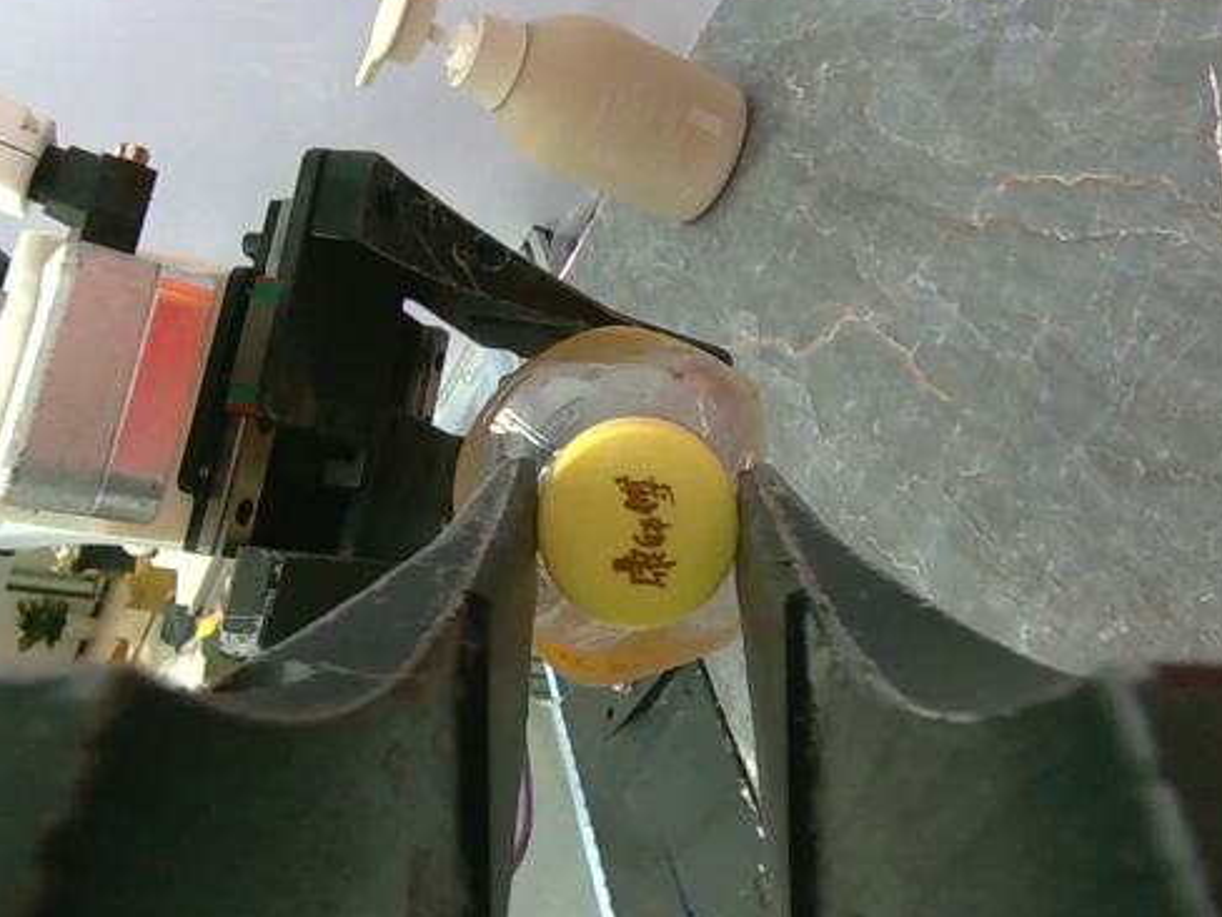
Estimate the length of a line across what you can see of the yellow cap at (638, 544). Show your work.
Real size ≈ 3.0 cm
Edge pixels: (638, 417), (638, 627)
Size in pixels = 627 - 417 = 210 px
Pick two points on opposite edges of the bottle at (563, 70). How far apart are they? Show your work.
Real size ≈ 8.0 cm
Edge pixels: (527, 157), (587, 16)
Size in pixels = √((587 - 527)² + (157 - 16)²) = 153 px
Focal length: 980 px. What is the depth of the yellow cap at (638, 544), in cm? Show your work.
Depth = focal length × real size / size in pixels = 980 × 3.0 / 210 = 14.0 cm
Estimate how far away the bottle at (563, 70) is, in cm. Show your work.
Depth = focal length × real size / size in pixels = 980 × 8.0 / 153 = 51.2 cm
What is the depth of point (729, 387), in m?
0.180
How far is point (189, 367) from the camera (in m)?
0.160
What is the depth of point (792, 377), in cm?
47.8
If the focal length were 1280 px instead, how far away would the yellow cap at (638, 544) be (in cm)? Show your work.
Depth = focal length × real size / size in pixels = 1280 × 3.0 / 210 = 18.3 cm
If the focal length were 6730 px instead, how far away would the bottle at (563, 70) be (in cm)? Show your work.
Depth = focal length × real size / size in pixels = 6730 × 8.0 / 153 = 351.9 cm
